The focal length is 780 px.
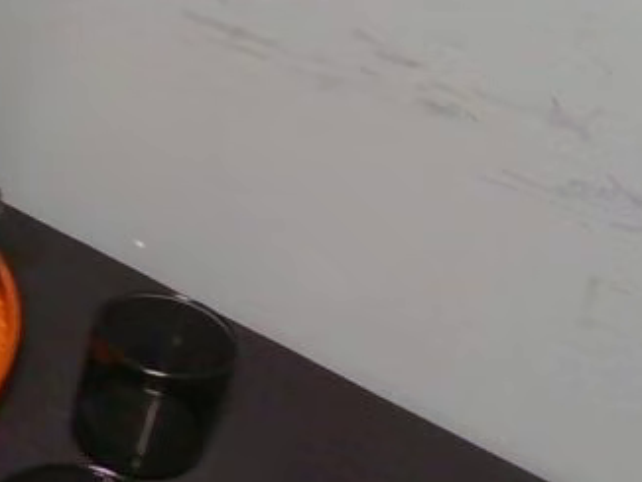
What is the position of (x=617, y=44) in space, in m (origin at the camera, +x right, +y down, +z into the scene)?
(0.141, -0.094, 0.376)

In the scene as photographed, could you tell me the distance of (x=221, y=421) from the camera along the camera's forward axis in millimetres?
393

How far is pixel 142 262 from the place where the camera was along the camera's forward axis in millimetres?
511

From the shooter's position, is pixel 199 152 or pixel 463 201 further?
pixel 199 152

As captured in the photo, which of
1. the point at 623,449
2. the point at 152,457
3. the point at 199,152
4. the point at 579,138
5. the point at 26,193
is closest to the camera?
the point at 152,457

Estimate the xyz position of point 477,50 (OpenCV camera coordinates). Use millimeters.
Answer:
(79, -97, 400)

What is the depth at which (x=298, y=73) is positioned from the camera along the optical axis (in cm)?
43.7

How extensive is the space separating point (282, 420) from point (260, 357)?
58 mm

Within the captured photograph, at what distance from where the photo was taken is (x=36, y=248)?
488 mm

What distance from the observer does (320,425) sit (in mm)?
417

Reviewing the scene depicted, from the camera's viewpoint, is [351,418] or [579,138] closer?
[579,138]

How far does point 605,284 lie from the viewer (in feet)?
1.342

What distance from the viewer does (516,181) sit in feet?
1.348

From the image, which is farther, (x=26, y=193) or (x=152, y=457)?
(x=26, y=193)

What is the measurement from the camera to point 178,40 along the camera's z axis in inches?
18.04

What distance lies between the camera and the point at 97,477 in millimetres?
256

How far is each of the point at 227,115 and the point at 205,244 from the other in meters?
0.084

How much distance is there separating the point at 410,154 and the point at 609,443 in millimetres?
196

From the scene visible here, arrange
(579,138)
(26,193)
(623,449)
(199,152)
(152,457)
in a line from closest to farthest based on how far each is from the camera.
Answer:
1. (152,457)
2. (579,138)
3. (623,449)
4. (199,152)
5. (26,193)

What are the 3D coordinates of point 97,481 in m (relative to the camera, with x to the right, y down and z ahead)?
(-0.076, 0.082, 0.257)

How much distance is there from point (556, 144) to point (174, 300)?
0.678 feet

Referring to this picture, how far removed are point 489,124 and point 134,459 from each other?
0.792 feet

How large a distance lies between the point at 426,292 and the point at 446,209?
0.165 feet
